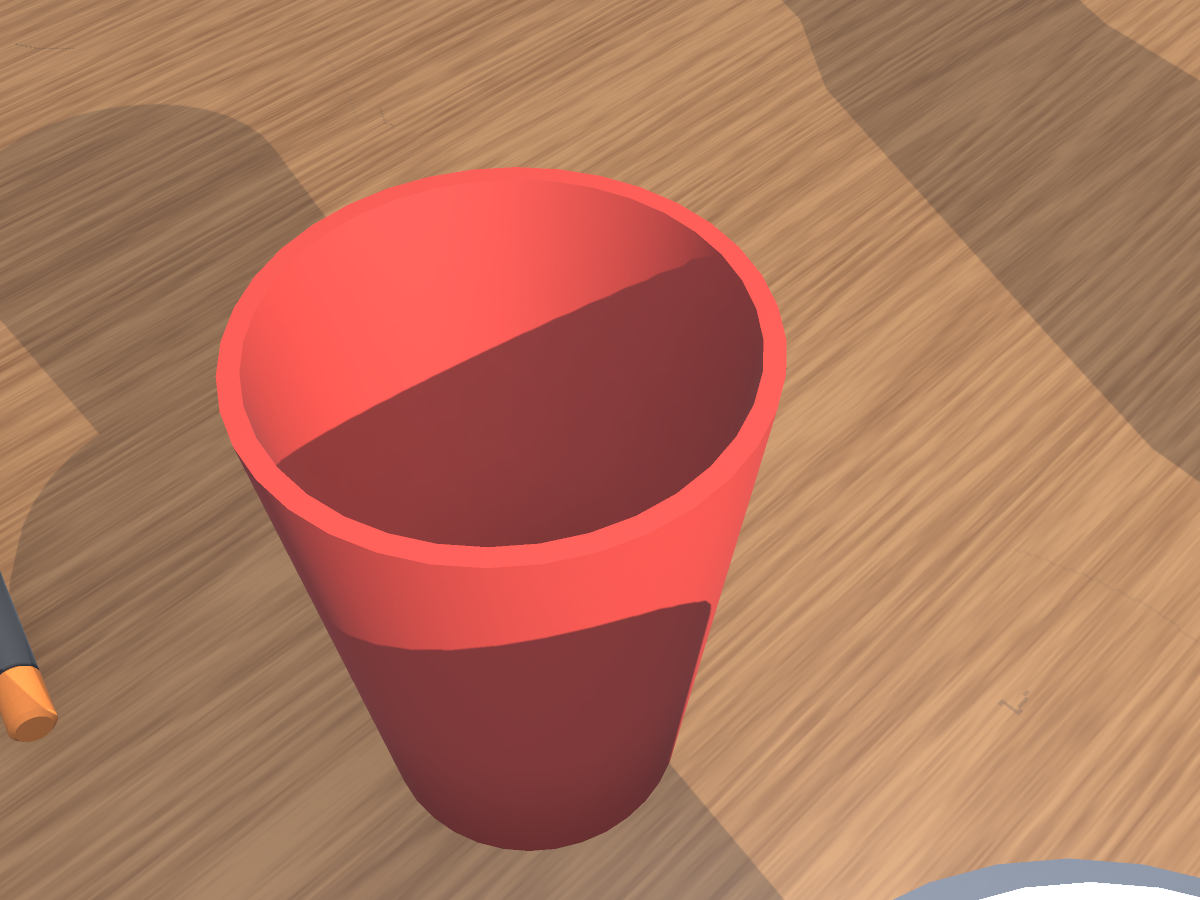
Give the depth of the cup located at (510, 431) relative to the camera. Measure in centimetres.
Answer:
23.8
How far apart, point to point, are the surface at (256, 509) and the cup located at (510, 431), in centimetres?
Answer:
7.6
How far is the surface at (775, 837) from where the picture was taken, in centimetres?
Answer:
23.8
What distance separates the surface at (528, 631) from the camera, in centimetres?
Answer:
17.2
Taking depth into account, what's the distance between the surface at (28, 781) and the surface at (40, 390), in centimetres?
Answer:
9.9
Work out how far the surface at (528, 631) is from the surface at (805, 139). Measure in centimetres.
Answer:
23.4
